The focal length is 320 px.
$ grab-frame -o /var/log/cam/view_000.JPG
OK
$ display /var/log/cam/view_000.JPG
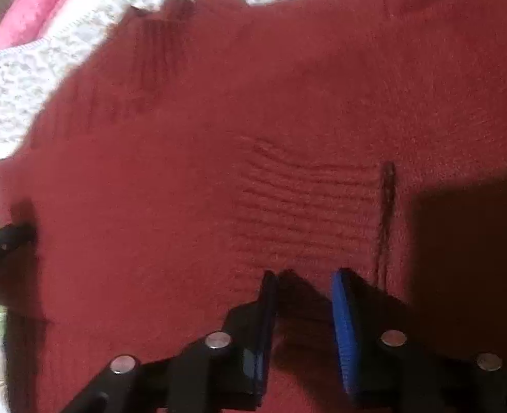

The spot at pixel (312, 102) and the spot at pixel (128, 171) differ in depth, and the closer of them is the spot at pixel (312, 102).
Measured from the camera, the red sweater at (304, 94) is fourteen centimetres away.
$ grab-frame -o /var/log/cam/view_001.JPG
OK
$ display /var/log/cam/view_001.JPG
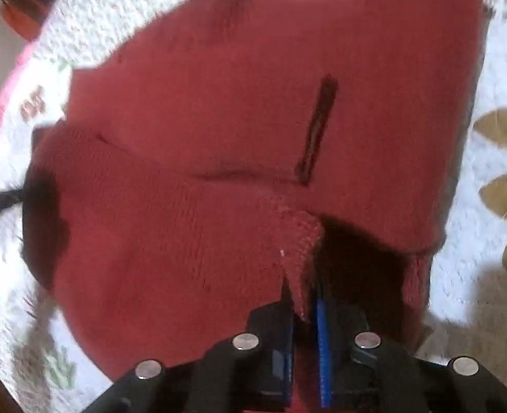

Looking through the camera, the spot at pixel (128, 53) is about thirty-six centimetres away.
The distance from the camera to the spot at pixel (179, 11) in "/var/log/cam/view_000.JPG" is twenty centimetres.
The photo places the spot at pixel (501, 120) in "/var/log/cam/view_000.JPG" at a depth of eight centimetres.
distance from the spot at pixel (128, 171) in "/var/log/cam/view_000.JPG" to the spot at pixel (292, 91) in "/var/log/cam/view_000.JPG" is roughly eleven centimetres
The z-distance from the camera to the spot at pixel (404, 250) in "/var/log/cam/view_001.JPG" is fourteen centimetres.
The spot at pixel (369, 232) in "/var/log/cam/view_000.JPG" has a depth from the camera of eleven centimetres.
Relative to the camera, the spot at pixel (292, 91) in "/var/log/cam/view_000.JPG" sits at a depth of fourteen centimetres.
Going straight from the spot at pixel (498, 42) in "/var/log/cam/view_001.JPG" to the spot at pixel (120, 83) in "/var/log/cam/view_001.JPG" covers thirty-eight centimetres.
